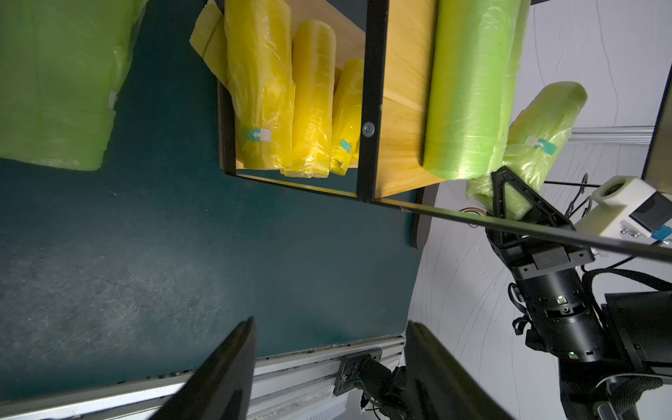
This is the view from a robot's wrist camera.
Query: Calculate the gripper-frame translation, excluding approach, that aligns the gripper with the green roll located at column 474, row 23. Round it. Answer in a sentence.
Result: Shift 8 centimeters to the right and 11 centimeters up.
Query: Calculate the gripper-frame translation, excluding approach, that aligns the gripper with the yellow roll located at column 257, row 21. Round it. Answer in a sentence.
Result: Shift 6 centimeters to the left and 12 centimeters up.
Query: Along the gripper's pointing direction, would the green roll located at column 474, row 23 lie beyond a 20 centimeters advance?
Result: no
Query: Along the approach axis only, how far from the fingertips to the yellow roll located at column 257, row 21? Round it. Tell me briefly.
Result: Close to 15 centimeters.
